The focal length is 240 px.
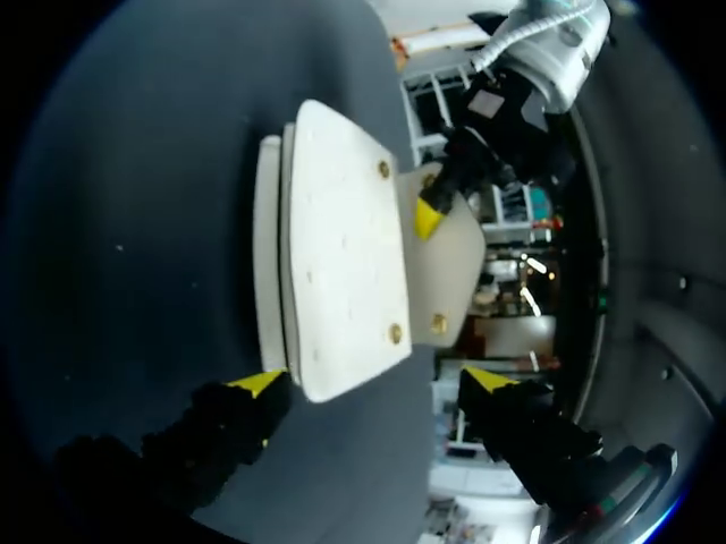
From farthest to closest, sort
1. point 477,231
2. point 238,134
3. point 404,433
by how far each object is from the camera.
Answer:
point 404,433
point 477,231
point 238,134

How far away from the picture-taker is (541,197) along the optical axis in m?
2.06

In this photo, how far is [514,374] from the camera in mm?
2668

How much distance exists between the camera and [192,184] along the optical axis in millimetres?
110

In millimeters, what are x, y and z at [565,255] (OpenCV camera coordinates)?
(3063, -417, 2935)

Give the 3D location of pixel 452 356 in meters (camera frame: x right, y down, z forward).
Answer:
(1.267, 1.210, 3.618)

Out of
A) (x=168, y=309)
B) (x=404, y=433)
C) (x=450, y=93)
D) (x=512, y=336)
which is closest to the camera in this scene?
(x=168, y=309)

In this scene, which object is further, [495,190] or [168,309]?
[495,190]

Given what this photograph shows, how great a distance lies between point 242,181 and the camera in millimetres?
146

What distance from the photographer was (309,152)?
0.13 m

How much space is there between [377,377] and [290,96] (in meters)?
0.36

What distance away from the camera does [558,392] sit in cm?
255.3

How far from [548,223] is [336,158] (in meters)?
2.75

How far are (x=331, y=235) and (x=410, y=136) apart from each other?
51.7 centimetres

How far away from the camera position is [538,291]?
10.896ft

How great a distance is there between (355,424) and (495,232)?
2786 millimetres

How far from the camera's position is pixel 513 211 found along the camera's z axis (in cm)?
227.9

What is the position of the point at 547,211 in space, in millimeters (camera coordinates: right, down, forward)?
(1905, -771, 2058)

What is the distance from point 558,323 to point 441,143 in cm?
341.3

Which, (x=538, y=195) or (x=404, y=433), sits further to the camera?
(x=538, y=195)

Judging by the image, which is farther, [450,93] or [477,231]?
[450,93]

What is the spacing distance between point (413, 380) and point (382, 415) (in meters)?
0.14

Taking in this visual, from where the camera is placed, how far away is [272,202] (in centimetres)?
13.3
